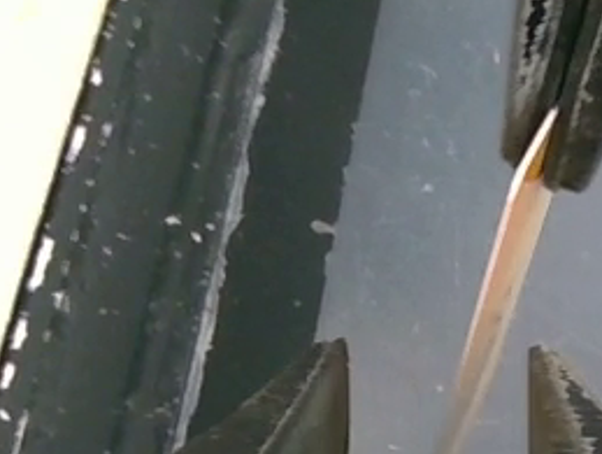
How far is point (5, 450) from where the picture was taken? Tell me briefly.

Roughly 12.0 inches.

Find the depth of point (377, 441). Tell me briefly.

Maybe 15.1 inches.

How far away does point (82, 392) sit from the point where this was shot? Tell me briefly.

Around 12.6 inches.

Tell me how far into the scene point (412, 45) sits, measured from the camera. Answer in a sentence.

Point (412, 45) sits about 16.7 inches away.

